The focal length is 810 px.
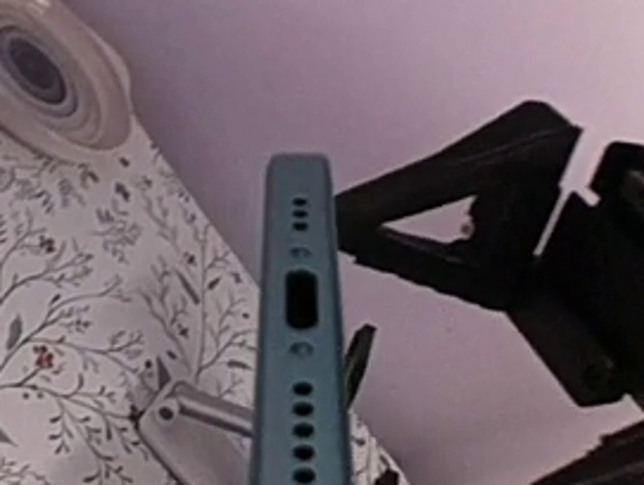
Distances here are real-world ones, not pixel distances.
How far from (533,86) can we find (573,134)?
1.570 feet

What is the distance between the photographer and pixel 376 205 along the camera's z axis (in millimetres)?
212

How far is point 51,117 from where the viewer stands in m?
0.57

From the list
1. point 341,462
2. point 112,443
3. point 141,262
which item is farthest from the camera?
point 141,262

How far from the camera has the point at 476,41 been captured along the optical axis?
0.68 metres

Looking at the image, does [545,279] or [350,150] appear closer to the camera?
[545,279]

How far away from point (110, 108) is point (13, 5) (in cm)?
11.8

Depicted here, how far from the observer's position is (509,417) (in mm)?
777

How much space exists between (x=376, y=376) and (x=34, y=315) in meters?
0.40

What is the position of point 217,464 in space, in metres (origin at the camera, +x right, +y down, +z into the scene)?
(-0.067, 0.146, 0.515)

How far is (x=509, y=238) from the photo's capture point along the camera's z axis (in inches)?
9.59

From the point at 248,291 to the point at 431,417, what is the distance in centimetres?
23.0

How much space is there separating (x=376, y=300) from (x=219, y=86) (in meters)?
0.25

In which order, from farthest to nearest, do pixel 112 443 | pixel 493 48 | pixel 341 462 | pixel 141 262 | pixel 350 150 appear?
pixel 350 150 → pixel 493 48 → pixel 141 262 → pixel 112 443 → pixel 341 462

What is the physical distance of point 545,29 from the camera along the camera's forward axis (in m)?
0.67

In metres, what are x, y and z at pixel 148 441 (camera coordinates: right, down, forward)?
(-0.104, 0.122, 0.477)

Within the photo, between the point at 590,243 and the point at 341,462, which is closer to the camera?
the point at 341,462

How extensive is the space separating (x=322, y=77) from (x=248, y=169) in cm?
11.2

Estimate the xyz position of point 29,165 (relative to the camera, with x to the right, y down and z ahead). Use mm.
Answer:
(-203, -52, 536)

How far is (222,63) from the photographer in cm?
73.4

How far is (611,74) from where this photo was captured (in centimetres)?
66.7

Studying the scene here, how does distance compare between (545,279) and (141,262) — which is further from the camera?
(141,262)

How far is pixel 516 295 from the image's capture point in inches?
10.09
